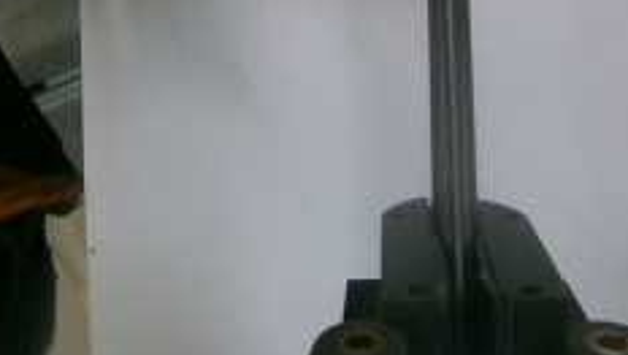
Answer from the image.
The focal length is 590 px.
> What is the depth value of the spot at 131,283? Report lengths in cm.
about 21.2 centimeters
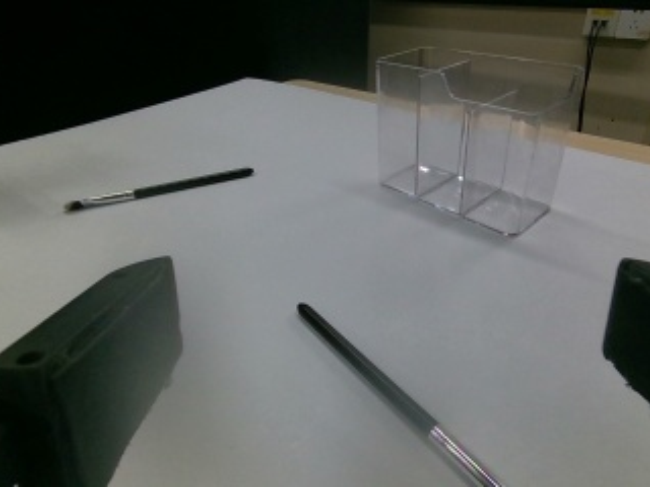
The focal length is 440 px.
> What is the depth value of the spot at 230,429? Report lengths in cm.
about 19.1 centimeters
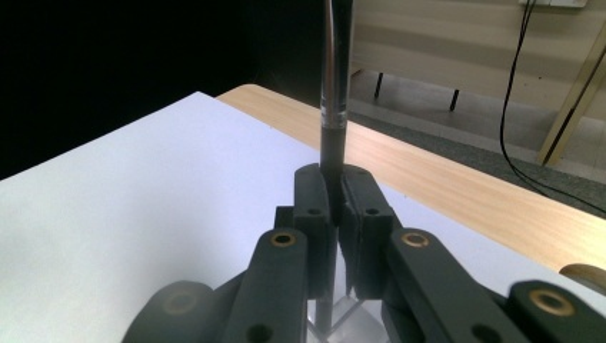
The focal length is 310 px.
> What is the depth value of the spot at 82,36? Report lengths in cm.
about 64.4 centimeters
